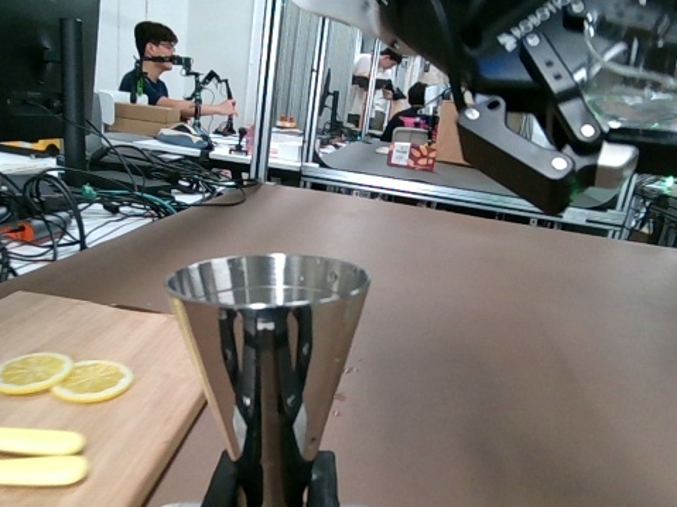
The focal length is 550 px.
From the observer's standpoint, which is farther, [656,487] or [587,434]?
[587,434]

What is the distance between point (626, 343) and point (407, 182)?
1512mm

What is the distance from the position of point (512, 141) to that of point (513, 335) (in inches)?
18.14

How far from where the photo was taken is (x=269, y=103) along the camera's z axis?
1.53 m

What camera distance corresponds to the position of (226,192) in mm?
1365

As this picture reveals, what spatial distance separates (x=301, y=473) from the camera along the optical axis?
0.12 metres

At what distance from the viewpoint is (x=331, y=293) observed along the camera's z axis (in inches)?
5.64

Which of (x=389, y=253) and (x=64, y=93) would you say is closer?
(x=389, y=253)

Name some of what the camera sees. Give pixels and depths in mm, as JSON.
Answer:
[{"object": "jigger", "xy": [267, 356], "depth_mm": 106}]

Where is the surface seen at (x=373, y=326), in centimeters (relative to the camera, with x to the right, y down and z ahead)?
(4.1, 8.6, 64.2)

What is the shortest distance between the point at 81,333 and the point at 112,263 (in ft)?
0.87

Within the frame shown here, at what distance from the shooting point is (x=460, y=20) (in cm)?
27.8

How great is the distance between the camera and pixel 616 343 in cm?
70.5

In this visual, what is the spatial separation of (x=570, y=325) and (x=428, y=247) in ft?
1.20

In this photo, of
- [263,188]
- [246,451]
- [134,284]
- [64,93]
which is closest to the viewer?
[246,451]

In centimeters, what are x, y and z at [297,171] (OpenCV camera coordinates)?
(-16.7, -32.7, 221.1)

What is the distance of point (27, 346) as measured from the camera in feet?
1.45

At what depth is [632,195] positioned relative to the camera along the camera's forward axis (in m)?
2.05
